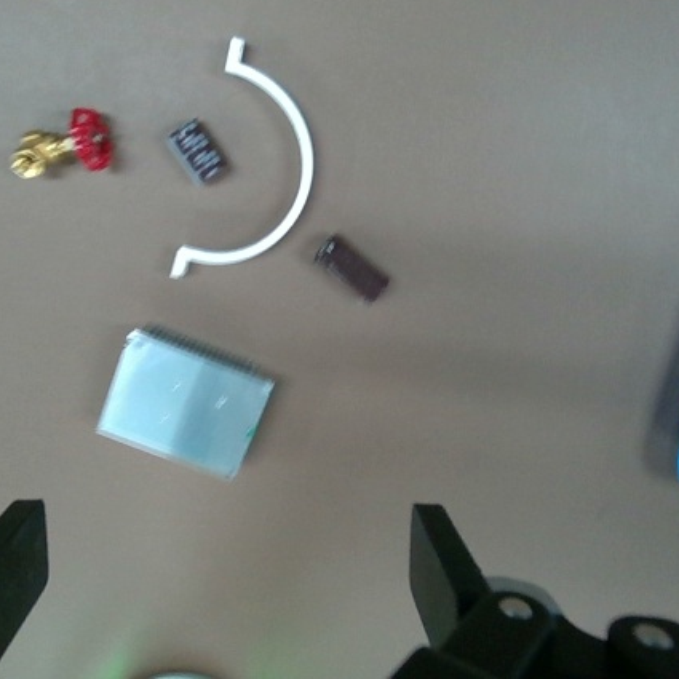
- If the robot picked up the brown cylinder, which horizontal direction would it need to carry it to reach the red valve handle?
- left
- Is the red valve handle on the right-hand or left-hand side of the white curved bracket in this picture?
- left
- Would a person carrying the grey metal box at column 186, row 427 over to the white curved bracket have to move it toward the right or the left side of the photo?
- right
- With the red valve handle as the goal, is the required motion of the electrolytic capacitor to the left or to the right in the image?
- left
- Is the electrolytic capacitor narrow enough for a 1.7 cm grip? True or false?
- false
